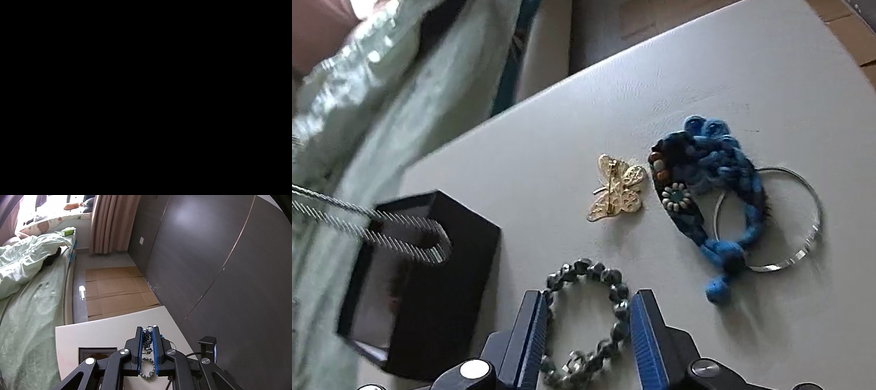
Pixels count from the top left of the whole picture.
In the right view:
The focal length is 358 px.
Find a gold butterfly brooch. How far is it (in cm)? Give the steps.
Location: (617, 187)
Endpoints: (613, 217), (624, 159)
Apparent span = √((624 − 613)² + (217 − 159)²) = 59 px
Actual span ≈ 3.4 cm
Depth = focal length × actual span ÷ apparent span = 358 × 3.4 ÷ 59 = 20.6 cm
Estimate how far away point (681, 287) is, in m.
0.154
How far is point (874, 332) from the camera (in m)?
0.094
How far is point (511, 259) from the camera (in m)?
0.227
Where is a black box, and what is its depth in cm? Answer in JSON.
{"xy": [422, 282], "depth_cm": 19.0}
